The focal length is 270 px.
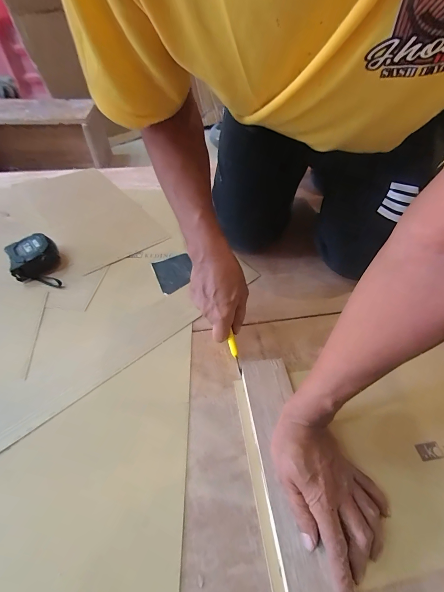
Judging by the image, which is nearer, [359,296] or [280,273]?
[359,296]

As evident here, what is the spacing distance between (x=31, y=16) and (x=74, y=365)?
1.548 meters

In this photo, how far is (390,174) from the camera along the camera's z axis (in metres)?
0.433

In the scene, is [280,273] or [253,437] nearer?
[253,437]

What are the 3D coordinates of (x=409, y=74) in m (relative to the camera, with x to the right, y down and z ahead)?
(0.127, -0.150, 0.188)

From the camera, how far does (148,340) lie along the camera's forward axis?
0.446 metres

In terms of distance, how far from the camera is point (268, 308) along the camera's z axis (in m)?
0.505

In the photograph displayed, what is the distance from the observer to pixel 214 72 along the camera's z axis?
0.235 metres

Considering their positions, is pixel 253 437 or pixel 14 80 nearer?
pixel 253 437

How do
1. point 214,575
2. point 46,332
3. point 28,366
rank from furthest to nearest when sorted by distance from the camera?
point 46,332 > point 28,366 > point 214,575

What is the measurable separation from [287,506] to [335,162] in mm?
523

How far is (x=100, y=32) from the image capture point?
246 mm

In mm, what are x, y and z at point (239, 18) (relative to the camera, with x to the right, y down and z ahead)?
(12, -181, 183)

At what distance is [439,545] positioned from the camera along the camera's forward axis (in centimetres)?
28.0

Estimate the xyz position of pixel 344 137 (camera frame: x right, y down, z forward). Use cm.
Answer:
(13.3, -17.1, 30.0)

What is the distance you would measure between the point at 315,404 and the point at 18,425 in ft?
1.221

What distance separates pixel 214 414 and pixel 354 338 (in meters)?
0.220

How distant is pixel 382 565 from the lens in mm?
271

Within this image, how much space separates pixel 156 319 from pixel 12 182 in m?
0.689

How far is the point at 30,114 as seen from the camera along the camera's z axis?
1047mm

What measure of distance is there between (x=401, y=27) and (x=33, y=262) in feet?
1.909

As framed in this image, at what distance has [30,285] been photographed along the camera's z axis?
520mm

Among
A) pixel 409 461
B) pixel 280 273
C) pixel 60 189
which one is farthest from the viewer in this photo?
pixel 60 189
